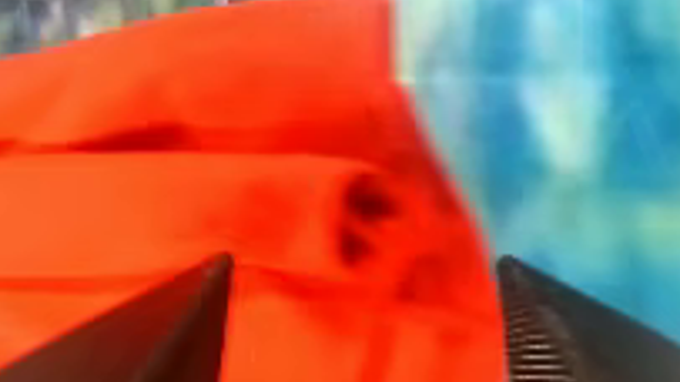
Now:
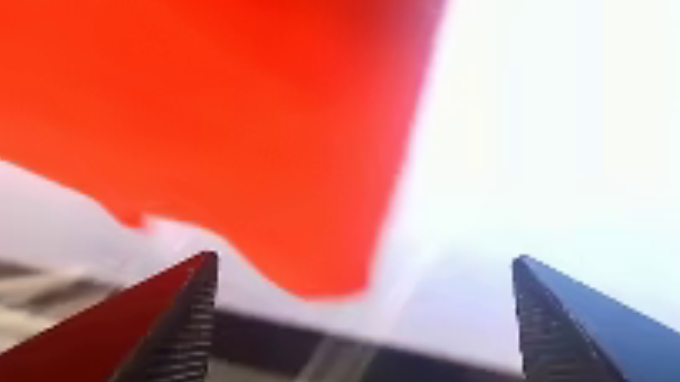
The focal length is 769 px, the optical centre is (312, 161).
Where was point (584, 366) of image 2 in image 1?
on the gripper
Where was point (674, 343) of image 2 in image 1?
on the gripper
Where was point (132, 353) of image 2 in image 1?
on the gripper
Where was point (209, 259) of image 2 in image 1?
on the gripper
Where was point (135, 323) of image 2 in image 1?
on the gripper
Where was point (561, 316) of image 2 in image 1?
on the gripper
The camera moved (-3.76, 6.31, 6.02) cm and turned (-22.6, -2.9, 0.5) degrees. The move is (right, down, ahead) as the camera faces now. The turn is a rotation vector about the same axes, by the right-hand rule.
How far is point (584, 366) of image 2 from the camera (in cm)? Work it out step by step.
In image 1: it moves with the camera, so can't triangulate
Depth ≈ 13.3 cm
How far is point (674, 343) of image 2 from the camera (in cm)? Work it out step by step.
In image 1: it moves with the camera, so can't triangulate
Depth ≈ 12.0 cm
